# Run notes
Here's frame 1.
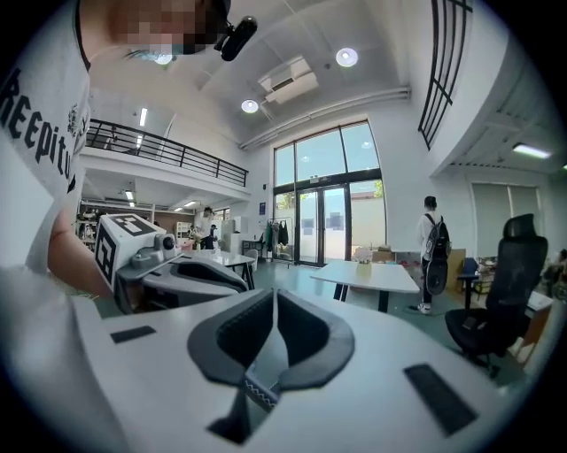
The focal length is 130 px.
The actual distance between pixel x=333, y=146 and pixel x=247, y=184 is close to 346 cm.
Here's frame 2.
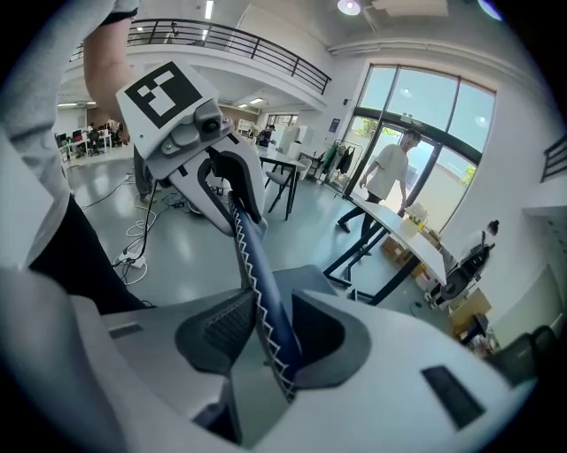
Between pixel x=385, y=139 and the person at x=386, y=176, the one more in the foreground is the person at x=386, y=176.
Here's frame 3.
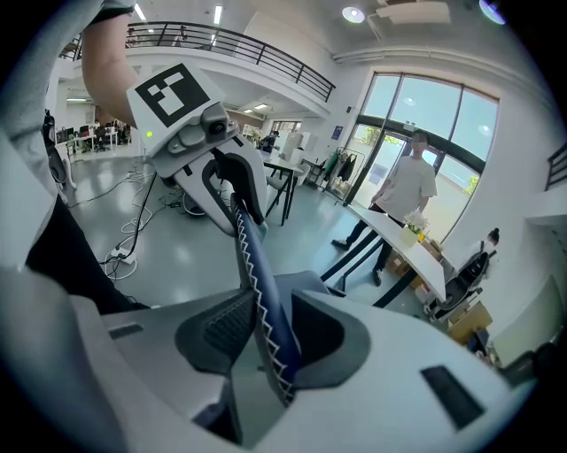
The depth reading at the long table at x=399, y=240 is 62 cm.
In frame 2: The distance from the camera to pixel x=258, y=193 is 15 cm.
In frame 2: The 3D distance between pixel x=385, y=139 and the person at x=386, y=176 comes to 231 cm.
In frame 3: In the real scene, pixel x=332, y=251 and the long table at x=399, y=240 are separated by 114 cm, point to point.
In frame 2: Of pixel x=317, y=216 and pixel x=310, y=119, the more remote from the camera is pixel x=310, y=119.
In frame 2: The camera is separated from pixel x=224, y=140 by 12 cm.
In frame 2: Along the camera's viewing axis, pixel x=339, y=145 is 333 cm out.
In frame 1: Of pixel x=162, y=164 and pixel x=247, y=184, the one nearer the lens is pixel x=162, y=164.
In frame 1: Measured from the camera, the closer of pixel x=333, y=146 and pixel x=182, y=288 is pixel x=182, y=288.
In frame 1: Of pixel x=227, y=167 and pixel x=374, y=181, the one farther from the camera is pixel x=227, y=167.
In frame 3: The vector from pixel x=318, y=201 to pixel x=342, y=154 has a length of 155 cm.
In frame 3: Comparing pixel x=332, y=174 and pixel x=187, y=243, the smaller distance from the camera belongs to pixel x=187, y=243.
